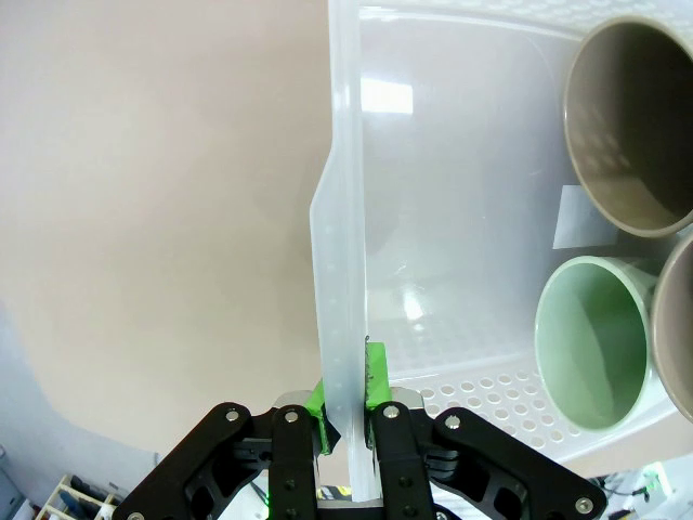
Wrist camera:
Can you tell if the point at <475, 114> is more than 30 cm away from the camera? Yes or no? no
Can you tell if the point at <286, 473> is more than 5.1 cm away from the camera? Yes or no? yes
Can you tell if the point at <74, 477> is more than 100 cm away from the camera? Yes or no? yes
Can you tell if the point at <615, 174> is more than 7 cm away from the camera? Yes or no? yes
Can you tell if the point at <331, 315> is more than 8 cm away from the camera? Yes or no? yes
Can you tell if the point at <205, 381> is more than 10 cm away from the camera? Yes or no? yes
